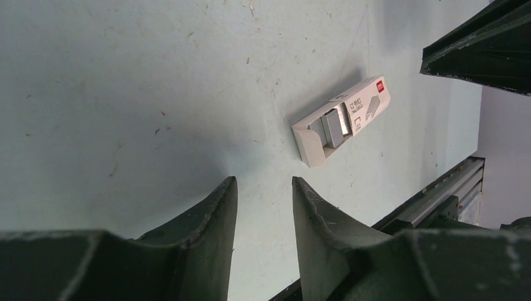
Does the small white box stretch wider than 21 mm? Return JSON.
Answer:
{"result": true}
